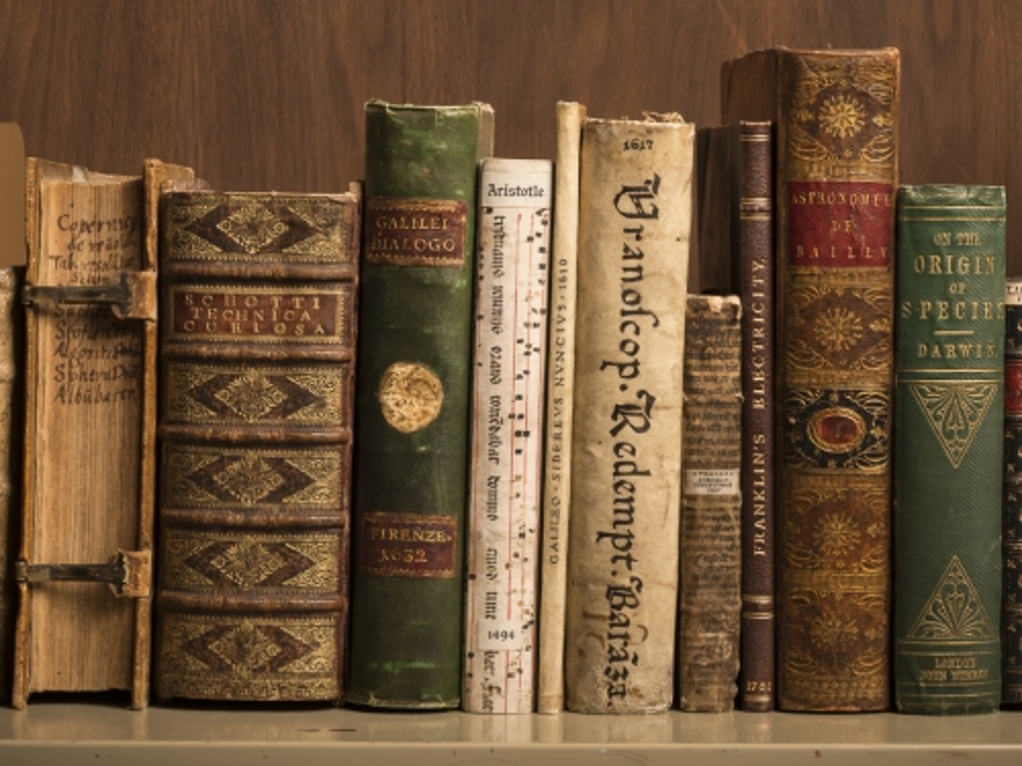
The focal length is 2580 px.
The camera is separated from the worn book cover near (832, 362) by 98.2 cm.
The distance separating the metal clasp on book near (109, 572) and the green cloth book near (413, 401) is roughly 13.3 cm.
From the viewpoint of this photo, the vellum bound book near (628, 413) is 98.0 cm away.
